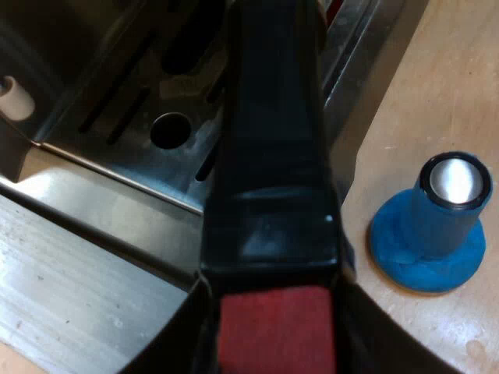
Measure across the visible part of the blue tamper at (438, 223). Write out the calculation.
Real span: about 4.7 cm
Opposite edges: (405, 190), (480, 265)
Apparent span = sqrt((480 - 405)^2 + (265 - 190)^2) = 106 px
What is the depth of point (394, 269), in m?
0.216
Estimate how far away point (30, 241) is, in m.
0.206
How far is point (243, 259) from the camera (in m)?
0.083
